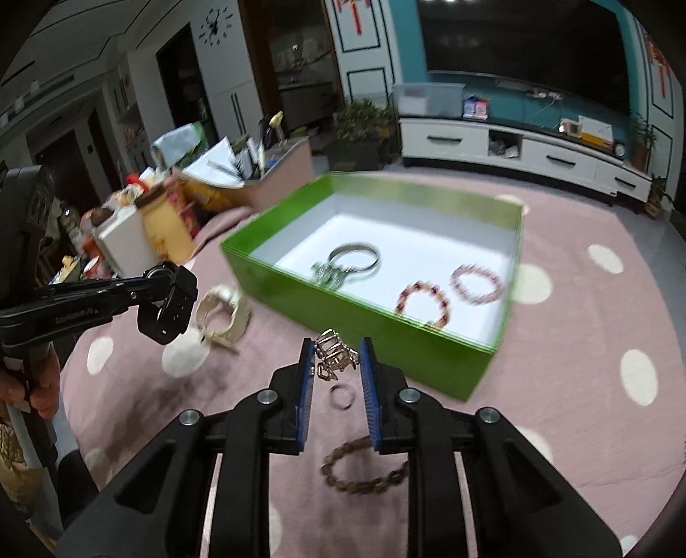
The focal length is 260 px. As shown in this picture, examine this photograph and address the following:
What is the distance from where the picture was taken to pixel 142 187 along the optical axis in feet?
1.094

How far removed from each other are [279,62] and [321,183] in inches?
165.39

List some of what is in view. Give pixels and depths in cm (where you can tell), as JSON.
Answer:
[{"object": "brown link bracelet", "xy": [360, 470]}, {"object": "small ring", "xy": [342, 395]}, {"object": "cream watch", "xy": [223, 313], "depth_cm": 29.3}, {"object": "silver bangle", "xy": [354, 260]}, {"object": "gold chain bracelet", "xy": [335, 354]}]

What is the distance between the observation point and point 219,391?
8.44 inches

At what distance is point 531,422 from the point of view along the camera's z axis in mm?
141

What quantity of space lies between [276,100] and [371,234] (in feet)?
9.007

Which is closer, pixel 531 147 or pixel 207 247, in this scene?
pixel 207 247

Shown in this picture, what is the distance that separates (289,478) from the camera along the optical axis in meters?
0.150

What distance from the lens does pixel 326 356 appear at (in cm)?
12.0

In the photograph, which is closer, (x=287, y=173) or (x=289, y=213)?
(x=289, y=213)

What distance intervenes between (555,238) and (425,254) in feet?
0.723

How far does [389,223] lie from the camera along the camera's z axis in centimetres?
37.2

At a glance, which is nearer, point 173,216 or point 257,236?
point 257,236

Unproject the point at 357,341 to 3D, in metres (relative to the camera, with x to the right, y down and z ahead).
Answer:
(0.015, 0.050, 0.207)

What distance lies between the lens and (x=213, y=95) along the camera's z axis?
225.7 centimetres

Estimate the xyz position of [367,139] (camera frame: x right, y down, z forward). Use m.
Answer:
(0.202, -1.008, 1.718)

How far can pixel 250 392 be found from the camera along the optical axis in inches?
8.30

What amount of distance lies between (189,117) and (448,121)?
3.645 meters
